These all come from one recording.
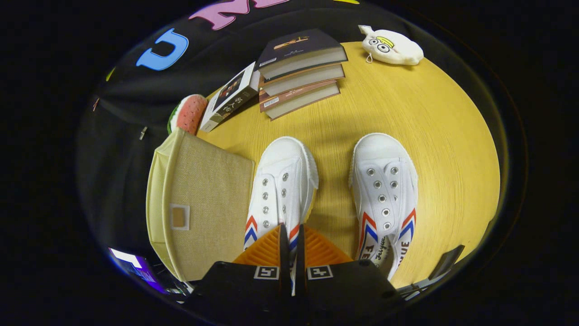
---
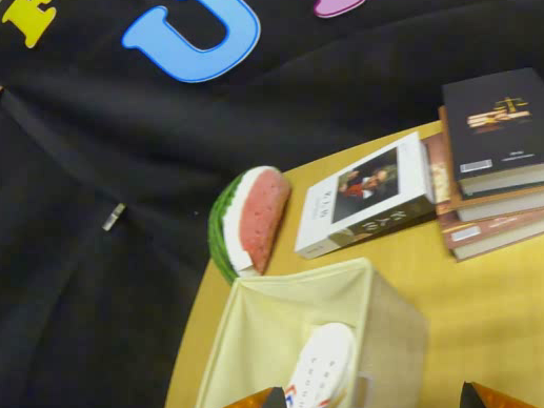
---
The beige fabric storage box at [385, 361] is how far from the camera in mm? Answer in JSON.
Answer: {"answer_mm": 267}
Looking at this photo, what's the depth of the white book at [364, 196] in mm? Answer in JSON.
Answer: {"answer_mm": 545}
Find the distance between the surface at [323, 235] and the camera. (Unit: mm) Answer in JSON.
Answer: {"answer_mm": 564}
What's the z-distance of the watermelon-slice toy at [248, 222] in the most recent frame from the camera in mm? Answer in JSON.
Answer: {"answer_mm": 680}
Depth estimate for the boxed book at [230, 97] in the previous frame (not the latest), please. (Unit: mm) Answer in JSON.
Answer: {"answer_mm": 318}
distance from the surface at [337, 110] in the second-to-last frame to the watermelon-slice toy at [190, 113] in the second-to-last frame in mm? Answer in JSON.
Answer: {"answer_mm": 556}
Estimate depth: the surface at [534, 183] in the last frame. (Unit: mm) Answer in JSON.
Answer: {"answer_mm": 318}
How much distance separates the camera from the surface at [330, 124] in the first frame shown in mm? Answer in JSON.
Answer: {"answer_mm": 255}
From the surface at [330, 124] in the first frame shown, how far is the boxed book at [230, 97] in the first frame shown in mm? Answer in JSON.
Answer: {"answer_mm": 266}
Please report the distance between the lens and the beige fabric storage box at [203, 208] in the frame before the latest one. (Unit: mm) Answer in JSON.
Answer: {"answer_mm": 176}
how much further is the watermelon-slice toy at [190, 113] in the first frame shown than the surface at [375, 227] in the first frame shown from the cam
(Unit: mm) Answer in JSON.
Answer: {"answer_mm": 322}
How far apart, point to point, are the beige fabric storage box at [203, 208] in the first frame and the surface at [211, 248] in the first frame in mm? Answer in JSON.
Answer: {"answer_mm": 76}
